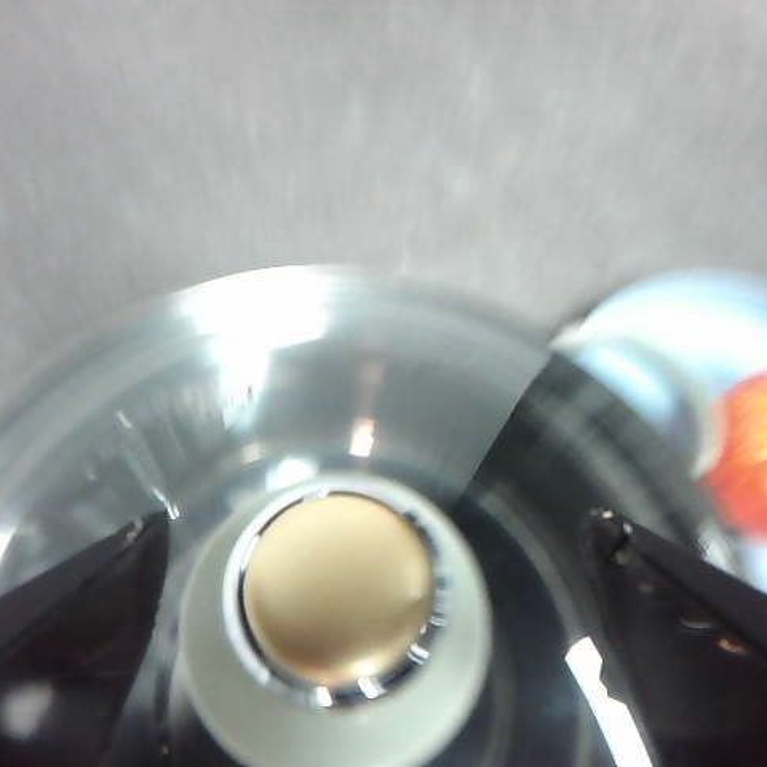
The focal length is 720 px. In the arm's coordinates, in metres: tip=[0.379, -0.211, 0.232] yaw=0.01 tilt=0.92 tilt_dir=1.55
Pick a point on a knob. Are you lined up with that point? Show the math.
Knob: at (336, 590)
Spot straight below the gripper: (376, 570)
Offset right in the image ≈ -0.008 m
Offset up in the image ≈ -0.004 m
Image right, in the arm's axes = (cos(yaw), sin(yaw)) = (cos(0.01), sin(0.01)) = (1.000, 0.010)
Image up, in the arm's axes = (-sin(yaw), cos(yaw)) = (-0.010, 1.000)
Move = offset right × image right + offset up × image up = -0.008 × (1.000, 0.010) + (-0.004) × (-0.010, 1.000) = (-0.008, -0.004) m
Goal = tip + move = (0.379, -0.211) + (-0.008, -0.004) = (0.371, -0.215) m
Distance to move = √((-0.008)² + (-0.004)²) = 0.009 m
Lined up (within 0.02 m)? 0.009 < 0.02, so yes
